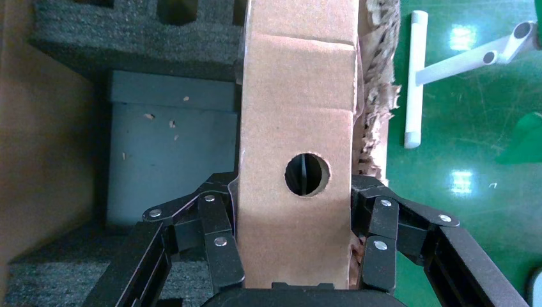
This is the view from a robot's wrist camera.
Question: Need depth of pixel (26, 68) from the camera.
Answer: About 10.7 in

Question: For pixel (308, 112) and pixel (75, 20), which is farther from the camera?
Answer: Pixel (75, 20)

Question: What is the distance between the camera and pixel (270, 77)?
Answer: About 4.7 in

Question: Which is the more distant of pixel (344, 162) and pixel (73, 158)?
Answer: Pixel (73, 158)

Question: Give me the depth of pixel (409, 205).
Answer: About 4.4 in

